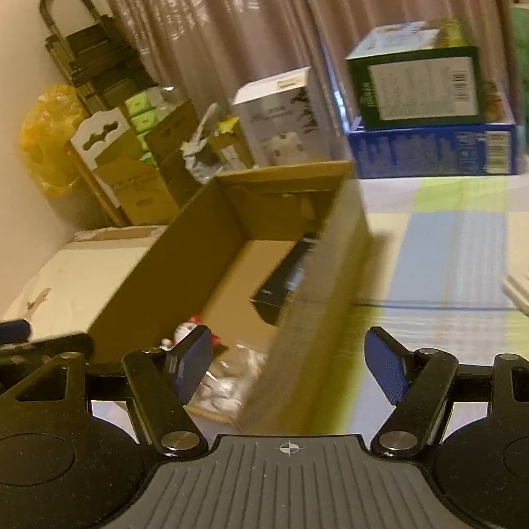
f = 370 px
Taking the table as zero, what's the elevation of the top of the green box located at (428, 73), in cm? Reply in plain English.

Measured up from the table, the highest point of the green box located at (428, 73) is at 21.4 cm.

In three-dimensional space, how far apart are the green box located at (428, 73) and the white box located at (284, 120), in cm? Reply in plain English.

The segment joining the green box located at (428, 73) and the white box located at (284, 120) has a length of 25.6 cm.

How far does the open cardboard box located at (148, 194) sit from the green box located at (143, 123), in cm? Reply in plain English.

The open cardboard box located at (148, 194) lies at a distance from the green box located at (143, 123) of about 37.4 cm.

